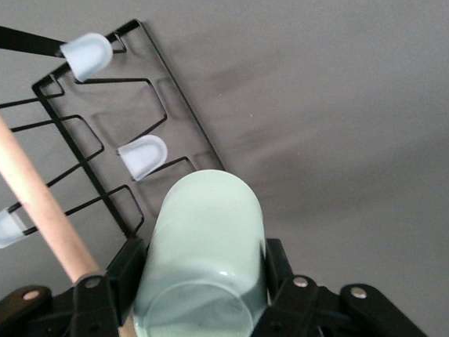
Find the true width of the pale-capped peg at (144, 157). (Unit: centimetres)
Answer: 3
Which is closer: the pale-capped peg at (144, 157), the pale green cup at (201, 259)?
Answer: pale green cup
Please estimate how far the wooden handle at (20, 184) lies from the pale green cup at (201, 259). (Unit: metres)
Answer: 0.10
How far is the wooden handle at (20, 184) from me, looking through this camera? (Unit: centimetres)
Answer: 15
